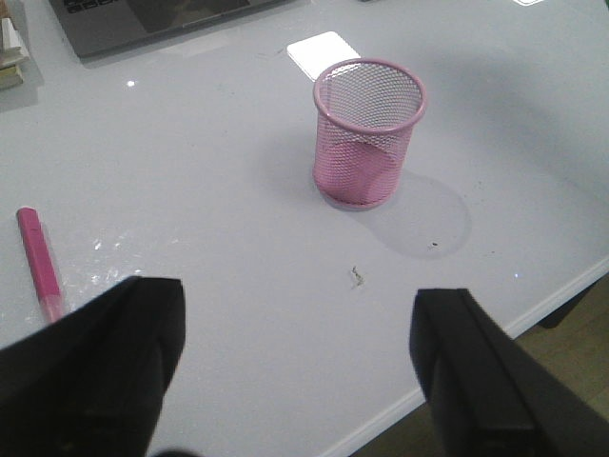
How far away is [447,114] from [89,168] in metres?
0.364

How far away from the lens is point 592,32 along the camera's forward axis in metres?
0.595

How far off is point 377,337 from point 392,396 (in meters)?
0.042

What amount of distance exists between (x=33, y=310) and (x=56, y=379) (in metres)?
0.334

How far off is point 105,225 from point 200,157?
0.350 feet

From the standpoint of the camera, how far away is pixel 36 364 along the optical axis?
0.073 meters

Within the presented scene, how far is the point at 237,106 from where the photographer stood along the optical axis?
498 millimetres

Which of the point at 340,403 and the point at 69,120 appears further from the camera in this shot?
the point at 69,120

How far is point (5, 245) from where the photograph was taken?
39.1 cm

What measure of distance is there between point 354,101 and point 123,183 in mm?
224

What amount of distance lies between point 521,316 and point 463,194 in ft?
0.396

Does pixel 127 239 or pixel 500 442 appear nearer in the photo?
pixel 500 442

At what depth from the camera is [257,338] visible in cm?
34.7

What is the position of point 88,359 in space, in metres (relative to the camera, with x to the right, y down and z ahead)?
(-0.037, 0.026, 0.081)

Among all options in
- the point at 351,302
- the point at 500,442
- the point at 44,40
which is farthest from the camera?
the point at 44,40

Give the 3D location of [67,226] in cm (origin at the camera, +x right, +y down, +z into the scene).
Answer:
(-20.4, 1.6, 40.3)

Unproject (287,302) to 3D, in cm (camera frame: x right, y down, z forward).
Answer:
(-1.4, 7.4, 36.5)

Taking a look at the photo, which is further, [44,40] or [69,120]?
[44,40]

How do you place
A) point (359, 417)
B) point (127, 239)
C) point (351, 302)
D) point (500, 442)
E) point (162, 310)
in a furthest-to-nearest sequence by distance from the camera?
1. point (127, 239)
2. point (351, 302)
3. point (359, 417)
4. point (162, 310)
5. point (500, 442)

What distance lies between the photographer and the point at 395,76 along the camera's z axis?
0.385 meters

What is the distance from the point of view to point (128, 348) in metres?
0.084

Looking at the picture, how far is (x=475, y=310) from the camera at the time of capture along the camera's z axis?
0.099 meters

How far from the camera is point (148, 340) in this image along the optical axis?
87mm
